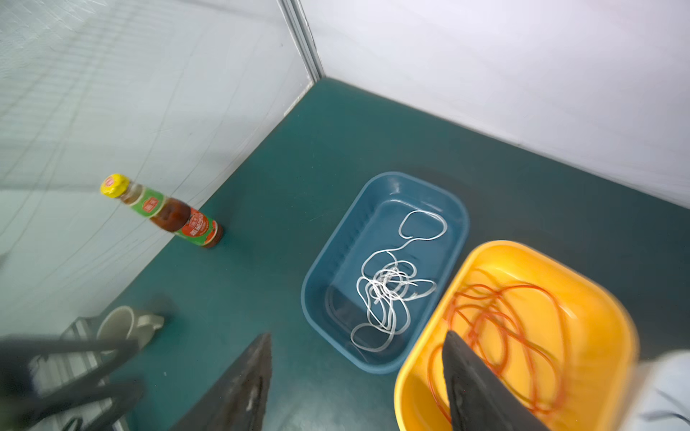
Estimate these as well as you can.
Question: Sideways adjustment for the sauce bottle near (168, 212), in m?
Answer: 0.300 m to the left.

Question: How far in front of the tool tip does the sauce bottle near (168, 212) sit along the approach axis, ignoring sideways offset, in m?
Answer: 0.285 m.

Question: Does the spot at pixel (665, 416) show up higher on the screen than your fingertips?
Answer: No.

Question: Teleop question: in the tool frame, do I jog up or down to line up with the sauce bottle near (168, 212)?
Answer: Down.

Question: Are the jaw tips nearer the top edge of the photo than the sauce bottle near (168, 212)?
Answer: No.

